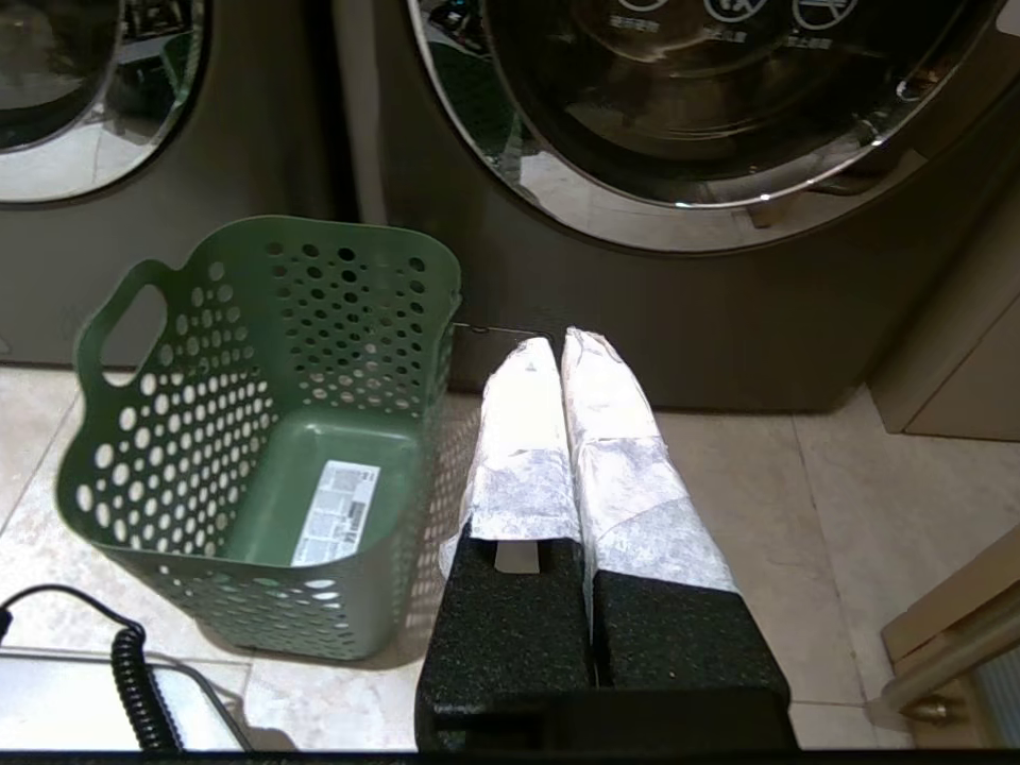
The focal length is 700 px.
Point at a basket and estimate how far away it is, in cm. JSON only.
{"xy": [247, 469], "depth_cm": 82.9}
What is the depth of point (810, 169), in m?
0.65
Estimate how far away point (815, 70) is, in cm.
59.5
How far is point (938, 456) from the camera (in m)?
0.95
